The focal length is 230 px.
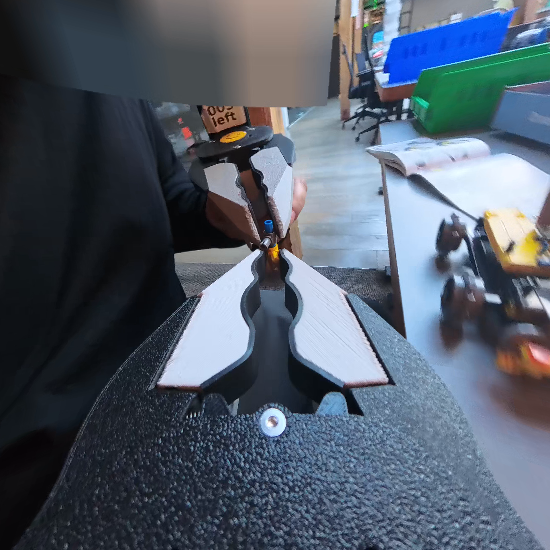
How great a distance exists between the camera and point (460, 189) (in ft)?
0.967

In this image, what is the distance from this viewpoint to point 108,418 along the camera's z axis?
5.6cm

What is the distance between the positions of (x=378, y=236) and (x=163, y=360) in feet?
4.967

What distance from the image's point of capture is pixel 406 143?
1.565 feet

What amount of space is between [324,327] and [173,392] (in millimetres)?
50

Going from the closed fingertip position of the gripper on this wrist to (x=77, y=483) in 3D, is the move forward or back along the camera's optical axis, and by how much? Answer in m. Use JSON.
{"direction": "back", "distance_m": 0.107}

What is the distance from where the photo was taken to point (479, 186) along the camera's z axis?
0.291 m

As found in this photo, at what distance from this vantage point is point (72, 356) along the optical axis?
0.572ft

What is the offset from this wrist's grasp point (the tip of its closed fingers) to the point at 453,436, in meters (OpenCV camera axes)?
(0.042, 0.051, -0.100)

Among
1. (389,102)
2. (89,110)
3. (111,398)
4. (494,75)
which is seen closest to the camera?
(111,398)

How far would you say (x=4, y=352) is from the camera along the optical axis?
0.145 m

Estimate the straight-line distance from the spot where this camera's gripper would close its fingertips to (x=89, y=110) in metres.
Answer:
0.176

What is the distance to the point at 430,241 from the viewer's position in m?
0.239

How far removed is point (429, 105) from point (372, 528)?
658 mm

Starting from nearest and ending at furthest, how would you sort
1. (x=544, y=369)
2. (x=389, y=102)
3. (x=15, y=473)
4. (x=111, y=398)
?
(x=111, y=398) < (x=544, y=369) < (x=15, y=473) < (x=389, y=102)

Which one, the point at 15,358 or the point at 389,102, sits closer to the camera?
the point at 15,358

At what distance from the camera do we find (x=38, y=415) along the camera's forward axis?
15.1 centimetres

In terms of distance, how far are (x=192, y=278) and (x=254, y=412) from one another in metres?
1.351

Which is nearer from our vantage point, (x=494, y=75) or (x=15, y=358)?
(x=15, y=358)

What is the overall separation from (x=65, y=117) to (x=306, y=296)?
0.205 meters

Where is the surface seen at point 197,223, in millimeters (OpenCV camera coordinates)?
(-102, -67, 304)

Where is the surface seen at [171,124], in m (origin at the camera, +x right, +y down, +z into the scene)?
(-1.643, -2.394, 3.670)

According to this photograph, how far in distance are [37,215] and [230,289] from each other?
15.5cm

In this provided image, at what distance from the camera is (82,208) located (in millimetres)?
174

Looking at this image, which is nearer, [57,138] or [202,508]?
[202,508]

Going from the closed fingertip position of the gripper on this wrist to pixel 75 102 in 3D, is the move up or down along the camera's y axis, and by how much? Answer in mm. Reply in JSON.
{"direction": "up", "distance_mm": 107}

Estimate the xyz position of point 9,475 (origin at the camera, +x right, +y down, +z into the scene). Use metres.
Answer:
(-0.158, 0.120, 0.138)
